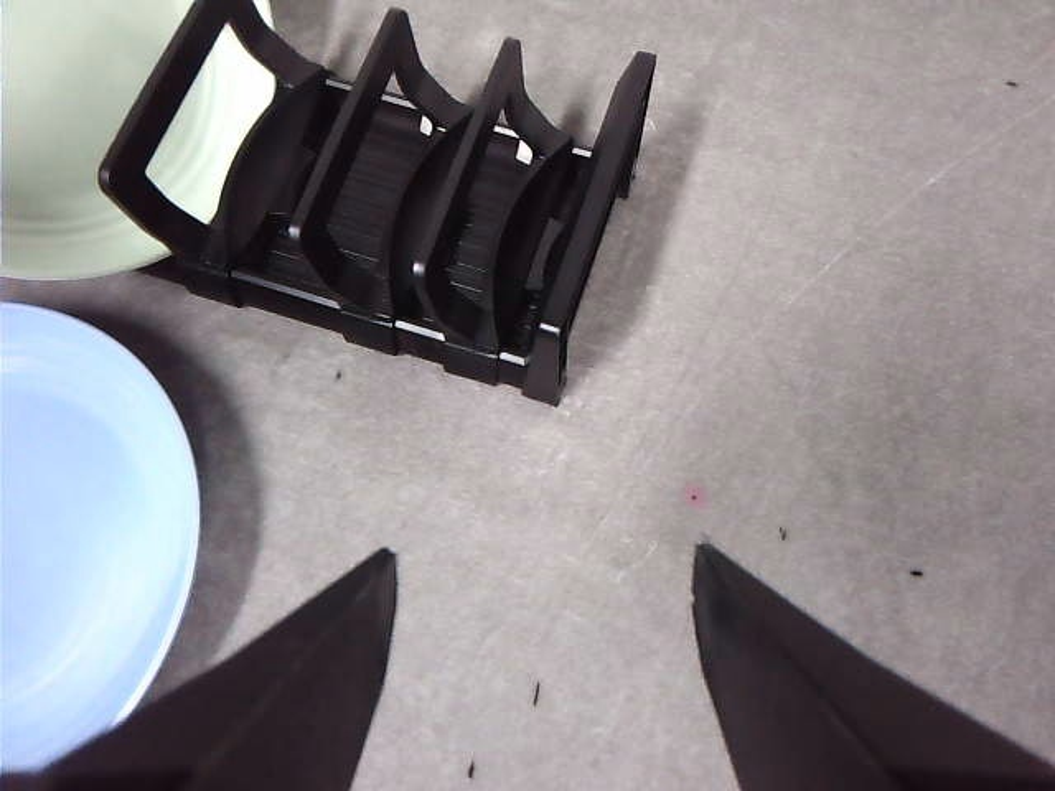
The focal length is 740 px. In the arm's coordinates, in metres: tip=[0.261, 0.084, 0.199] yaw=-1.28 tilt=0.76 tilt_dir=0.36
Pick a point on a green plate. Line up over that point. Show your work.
Green plate: at (65, 117)
Going straight down, the gripper lands at: (568, 642)
Error right in the image ≈ -0.214 m
Error up in the image ≈ 0.212 m
Image right, in the arm's axes = (cos(yaw), sin(yaw)) = (cos(-1.28), sin(-1.28)) = (0.287, -0.958)
Image up, in the arm's axes = (-sin(yaw), cos(yaw)) = (0.958, 0.287)
Move = error right · image right + error up · image up = -0.214 · (0.287, -0.958) + 0.212 · (0.958, 0.287) = (0.142, 0.266) m
Goal = tip + move = (0.261, 0.084) + (0.142, 0.266) = (0.403, 0.350) m
Distance to move = √(0.142² + 0.266²) = 0.302 m
Lined up already (within 0.02 m)? 0.302 ≥ 0.02, so no
